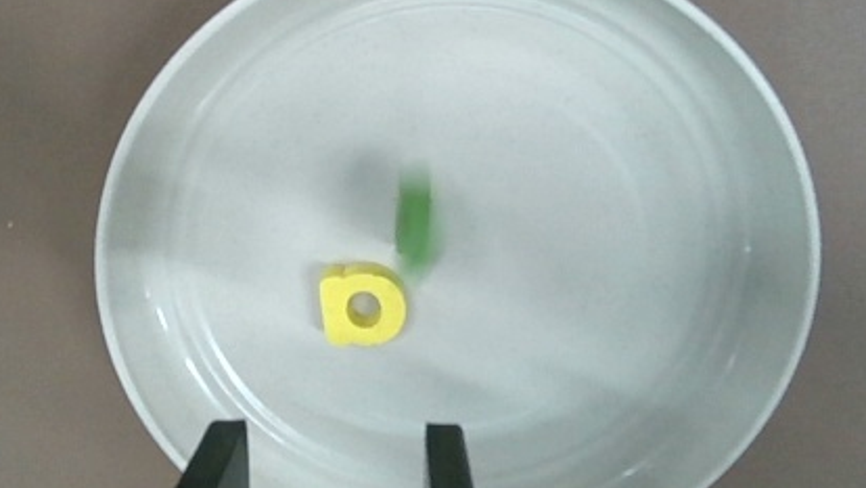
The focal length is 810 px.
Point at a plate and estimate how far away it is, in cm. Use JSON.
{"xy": [607, 321], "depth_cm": 24.8}
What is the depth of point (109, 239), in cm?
22.3
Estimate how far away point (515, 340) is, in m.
0.25
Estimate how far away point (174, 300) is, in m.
0.24
